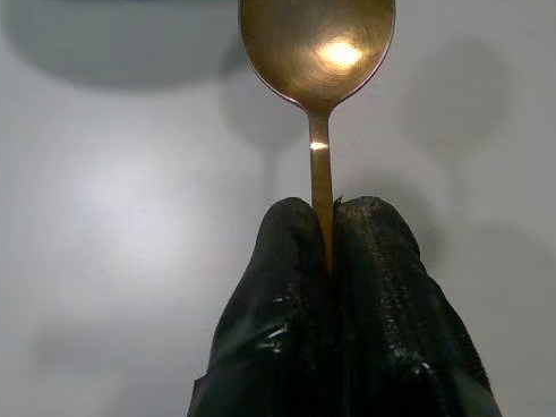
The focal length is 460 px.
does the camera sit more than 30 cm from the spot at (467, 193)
Nope.
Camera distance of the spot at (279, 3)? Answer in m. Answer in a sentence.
The spot at (279, 3) appears at a camera distance of 0.116 m.
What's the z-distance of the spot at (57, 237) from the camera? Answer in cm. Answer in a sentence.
The spot at (57, 237) appears at a camera distance of 16.6 cm.
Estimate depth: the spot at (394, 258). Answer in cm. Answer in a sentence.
Along the camera's viewing axis, the spot at (394, 258) is 7.3 cm out.
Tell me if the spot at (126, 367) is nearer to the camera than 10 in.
Yep.
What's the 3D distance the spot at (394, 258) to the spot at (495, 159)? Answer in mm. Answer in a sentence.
The spot at (394, 258) and the spot at (495, 159) are 120 mm apart.
